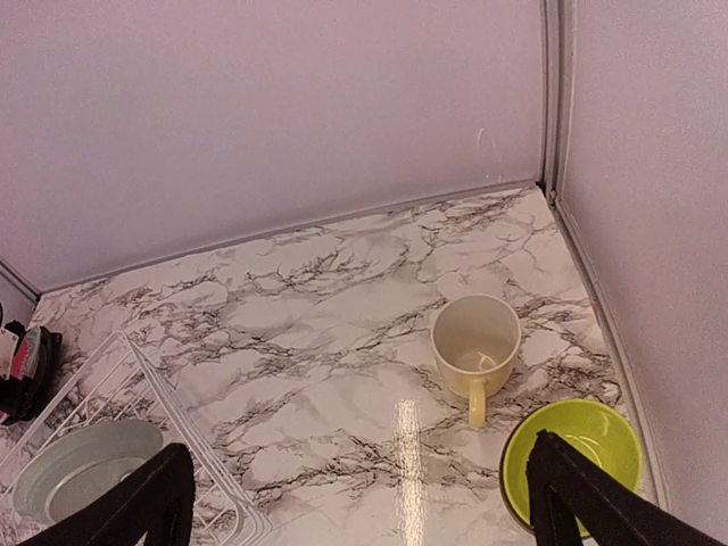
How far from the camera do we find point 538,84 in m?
0.449

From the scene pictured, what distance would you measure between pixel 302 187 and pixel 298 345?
0.805ft

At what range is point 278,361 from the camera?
18.94 inches

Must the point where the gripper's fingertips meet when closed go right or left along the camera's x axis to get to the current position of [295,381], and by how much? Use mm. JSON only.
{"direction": "left", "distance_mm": 72}

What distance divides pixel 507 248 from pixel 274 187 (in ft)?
1.164

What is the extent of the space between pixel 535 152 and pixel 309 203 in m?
0.361

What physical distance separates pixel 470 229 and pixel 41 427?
80.3 centimetres

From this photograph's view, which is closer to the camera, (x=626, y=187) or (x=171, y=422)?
(x=626, y=187)

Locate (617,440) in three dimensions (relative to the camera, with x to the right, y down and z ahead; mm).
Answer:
(215, 139, 249)

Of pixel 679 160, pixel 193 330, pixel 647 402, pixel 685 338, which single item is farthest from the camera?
pixel 193 330

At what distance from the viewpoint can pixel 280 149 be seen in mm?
539

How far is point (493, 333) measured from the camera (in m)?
0.367

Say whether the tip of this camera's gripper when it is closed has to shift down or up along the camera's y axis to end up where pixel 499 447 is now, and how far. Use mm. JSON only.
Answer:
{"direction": "down", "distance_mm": 126}

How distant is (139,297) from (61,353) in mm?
220

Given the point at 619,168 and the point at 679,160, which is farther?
the point at 619,168

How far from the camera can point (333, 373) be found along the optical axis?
451mm

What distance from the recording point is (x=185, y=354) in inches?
20.82

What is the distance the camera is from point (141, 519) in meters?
0.066

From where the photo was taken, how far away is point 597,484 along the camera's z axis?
0.063 meters

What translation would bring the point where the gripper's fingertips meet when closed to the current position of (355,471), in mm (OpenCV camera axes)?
(0, 157, 278)

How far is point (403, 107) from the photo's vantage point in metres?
0.489

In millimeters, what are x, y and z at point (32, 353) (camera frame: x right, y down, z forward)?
(-590, 152, 539)

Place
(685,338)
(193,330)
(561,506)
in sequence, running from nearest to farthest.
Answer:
1. (561,506)
2. (685,338)
3. (193,330)

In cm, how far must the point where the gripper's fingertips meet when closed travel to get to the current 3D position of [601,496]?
6.0

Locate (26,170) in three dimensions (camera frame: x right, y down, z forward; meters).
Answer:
(-0.601, -0.184, 0.527)

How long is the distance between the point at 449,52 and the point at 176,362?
56.3 centimetres

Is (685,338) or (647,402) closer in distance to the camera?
(685,338)
